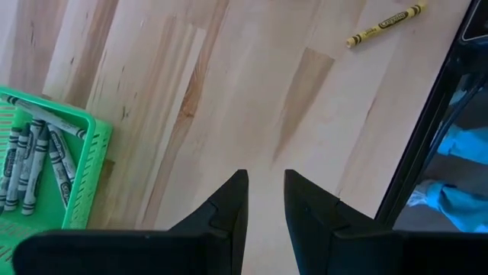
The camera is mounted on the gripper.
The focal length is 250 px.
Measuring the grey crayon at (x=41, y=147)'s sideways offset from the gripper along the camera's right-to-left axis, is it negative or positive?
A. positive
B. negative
A
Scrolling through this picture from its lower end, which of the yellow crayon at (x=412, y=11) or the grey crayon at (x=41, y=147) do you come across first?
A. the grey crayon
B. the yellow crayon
A
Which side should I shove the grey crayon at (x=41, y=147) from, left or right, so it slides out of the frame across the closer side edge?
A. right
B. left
A
